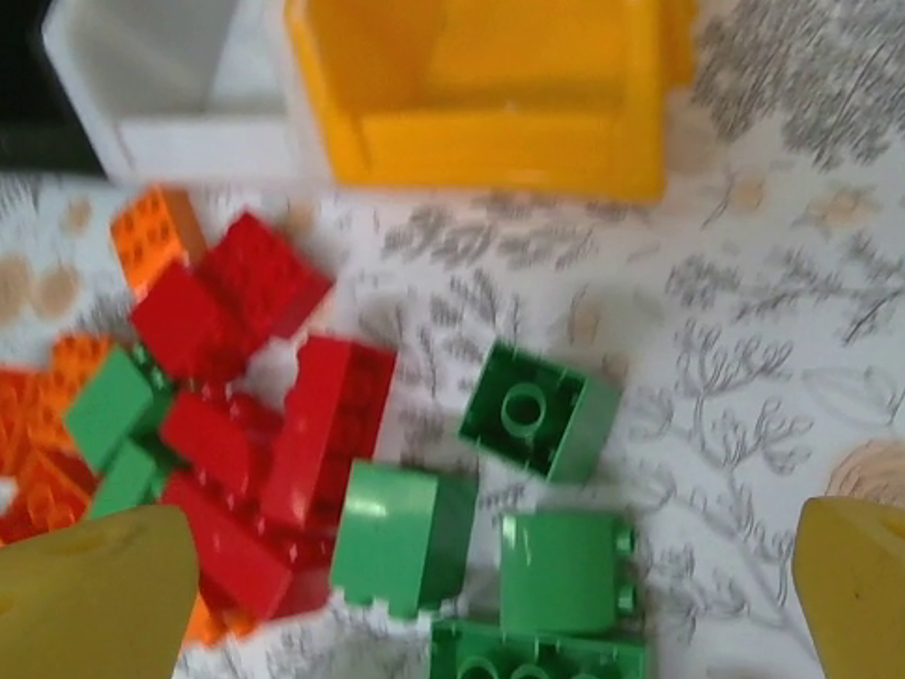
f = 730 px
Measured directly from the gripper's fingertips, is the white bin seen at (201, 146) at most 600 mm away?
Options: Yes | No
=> Yes
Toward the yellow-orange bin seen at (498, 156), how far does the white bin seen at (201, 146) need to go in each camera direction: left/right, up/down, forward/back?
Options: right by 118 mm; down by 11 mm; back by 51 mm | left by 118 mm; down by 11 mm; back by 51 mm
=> right by 118 mm; down by 11 mm; back by 51 mm
